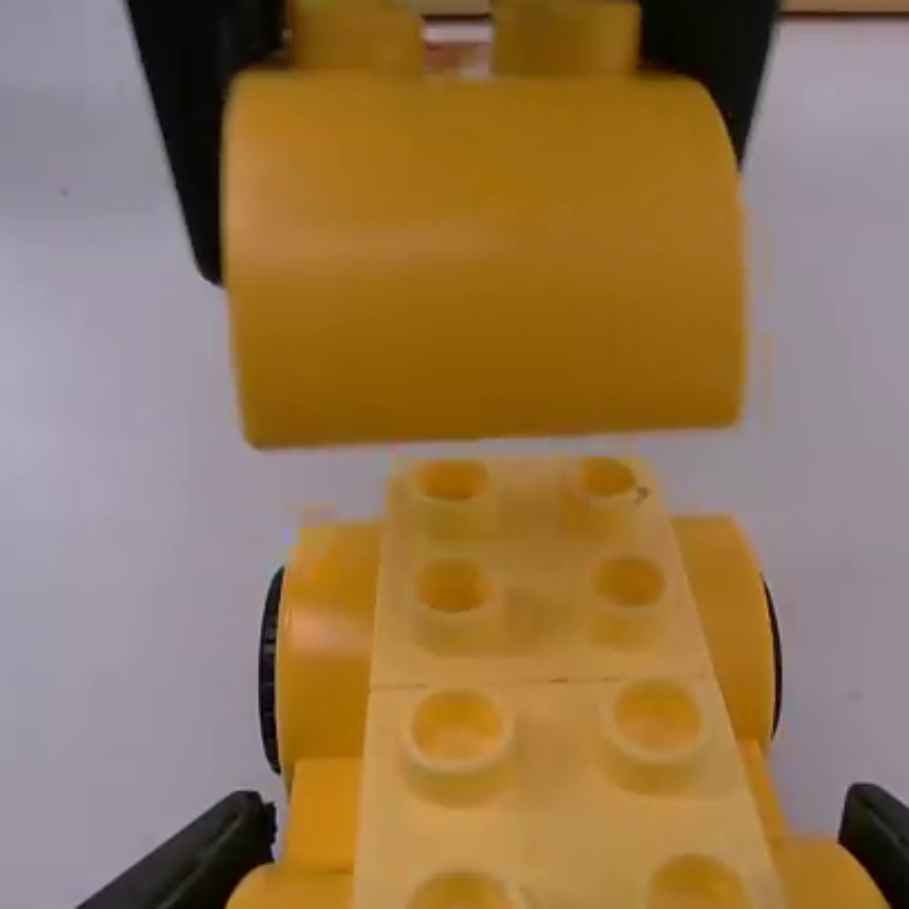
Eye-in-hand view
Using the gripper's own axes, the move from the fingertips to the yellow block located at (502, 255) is 0 centimeters to the left, 6 centimeters up and 1 centimeter back.
